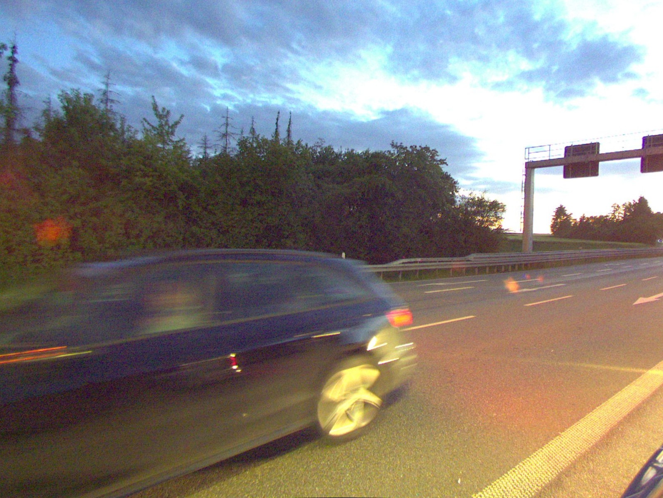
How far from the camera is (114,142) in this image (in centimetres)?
2039

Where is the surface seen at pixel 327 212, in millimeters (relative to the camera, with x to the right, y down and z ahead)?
(-197, -1858, 21914)

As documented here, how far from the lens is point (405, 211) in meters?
25.5

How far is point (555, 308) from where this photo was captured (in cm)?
952

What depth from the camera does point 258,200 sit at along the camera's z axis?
19.4 metres

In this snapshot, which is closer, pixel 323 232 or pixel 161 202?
pixel 161 202

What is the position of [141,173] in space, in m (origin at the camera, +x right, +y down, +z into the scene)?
(-7.69, -2.95, 16.82)

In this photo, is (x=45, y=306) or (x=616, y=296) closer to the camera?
(x=45, y=306)

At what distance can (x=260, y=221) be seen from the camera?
67.4ft

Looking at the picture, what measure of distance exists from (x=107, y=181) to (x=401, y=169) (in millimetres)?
15536

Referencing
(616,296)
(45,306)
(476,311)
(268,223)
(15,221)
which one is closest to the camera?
(45,306)

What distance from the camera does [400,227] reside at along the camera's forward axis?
25055 mm

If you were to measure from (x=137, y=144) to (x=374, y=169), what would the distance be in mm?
12341

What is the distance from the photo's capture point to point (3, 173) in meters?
14.6

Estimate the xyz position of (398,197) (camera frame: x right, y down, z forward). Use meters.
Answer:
(4.03, -2.99, 24.61)

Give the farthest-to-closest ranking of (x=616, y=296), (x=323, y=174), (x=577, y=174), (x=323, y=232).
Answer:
1. (x=577, y=174)
2. (x=323, y=174)
3. (x=323, y=232)
4. (x=616, y=296)

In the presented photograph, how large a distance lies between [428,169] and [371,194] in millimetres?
4055

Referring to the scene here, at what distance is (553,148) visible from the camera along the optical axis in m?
29.0

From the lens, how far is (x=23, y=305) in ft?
10.1

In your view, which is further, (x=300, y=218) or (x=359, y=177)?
(x=359, y=177)

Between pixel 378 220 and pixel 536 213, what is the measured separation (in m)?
14.6

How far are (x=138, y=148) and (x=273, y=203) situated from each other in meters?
6.28

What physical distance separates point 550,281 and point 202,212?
15275 mm
